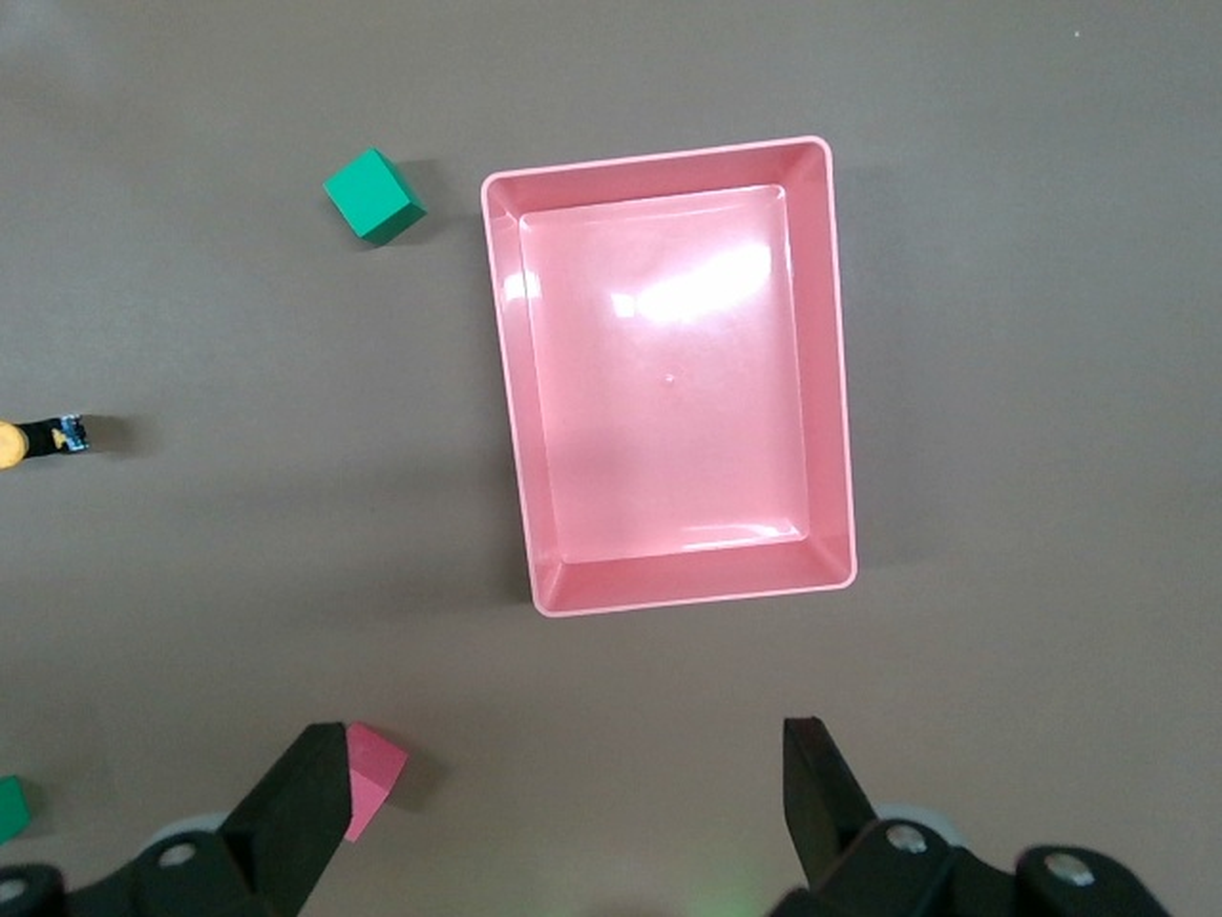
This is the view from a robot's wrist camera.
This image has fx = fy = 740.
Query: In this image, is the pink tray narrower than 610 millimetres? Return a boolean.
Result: true
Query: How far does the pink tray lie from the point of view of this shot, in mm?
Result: 607
